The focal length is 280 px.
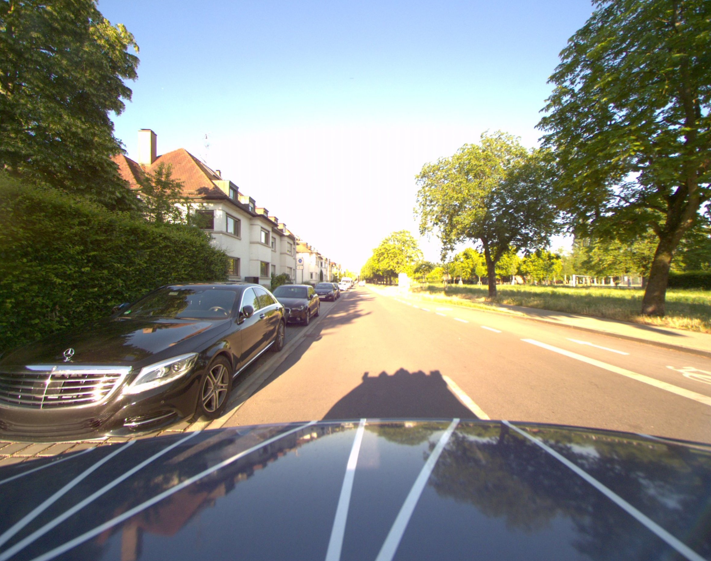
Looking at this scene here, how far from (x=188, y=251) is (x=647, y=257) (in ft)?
137

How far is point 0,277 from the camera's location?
4.63m

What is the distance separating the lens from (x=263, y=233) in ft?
88.0

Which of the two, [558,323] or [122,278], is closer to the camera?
[122,278]

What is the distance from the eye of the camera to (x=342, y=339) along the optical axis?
8.04 meters

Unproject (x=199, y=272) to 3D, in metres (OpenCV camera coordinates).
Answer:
(-5.66, -0.30, 10.25)

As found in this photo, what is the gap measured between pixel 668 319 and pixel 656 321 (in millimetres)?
949

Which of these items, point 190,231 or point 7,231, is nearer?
point 7,231

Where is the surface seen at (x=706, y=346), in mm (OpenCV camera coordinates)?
(7484, 1420, 5638)

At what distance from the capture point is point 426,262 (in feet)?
130

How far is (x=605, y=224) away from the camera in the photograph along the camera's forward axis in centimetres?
844

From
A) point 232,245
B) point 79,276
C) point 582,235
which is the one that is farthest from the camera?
point 232,245

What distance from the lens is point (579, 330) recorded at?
7678 millimetres

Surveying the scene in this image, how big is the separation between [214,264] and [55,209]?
221 inches

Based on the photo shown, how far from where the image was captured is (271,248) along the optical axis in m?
27.0

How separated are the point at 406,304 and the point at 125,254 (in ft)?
48.4

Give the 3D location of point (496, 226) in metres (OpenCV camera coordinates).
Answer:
(7.25, -2.76, 13.90)

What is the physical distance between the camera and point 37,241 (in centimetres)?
510

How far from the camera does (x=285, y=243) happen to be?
32.7 m

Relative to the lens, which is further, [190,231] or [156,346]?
[190,231]

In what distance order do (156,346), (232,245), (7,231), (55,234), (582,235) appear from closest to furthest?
(156,346) < (7,231) < (55,234) < (582,235) < (232,245)

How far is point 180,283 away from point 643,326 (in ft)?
46.8

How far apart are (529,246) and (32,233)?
18947 mm
